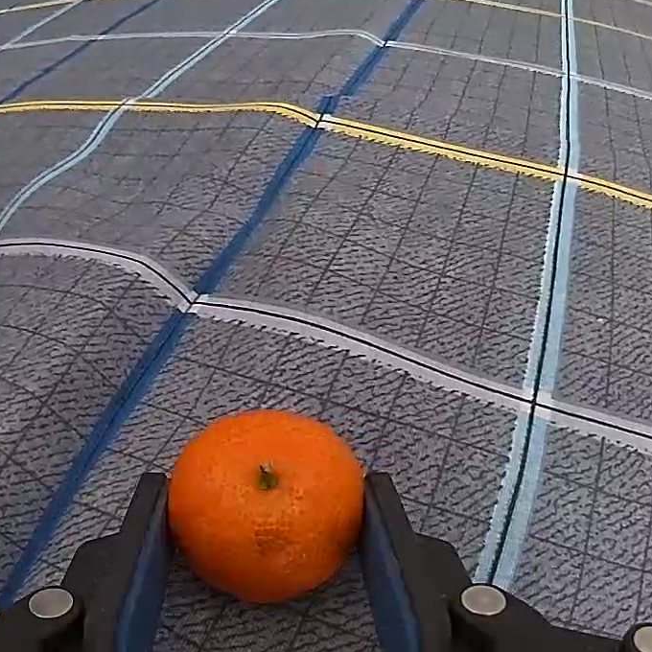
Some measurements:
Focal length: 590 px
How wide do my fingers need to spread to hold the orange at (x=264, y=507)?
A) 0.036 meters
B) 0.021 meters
A
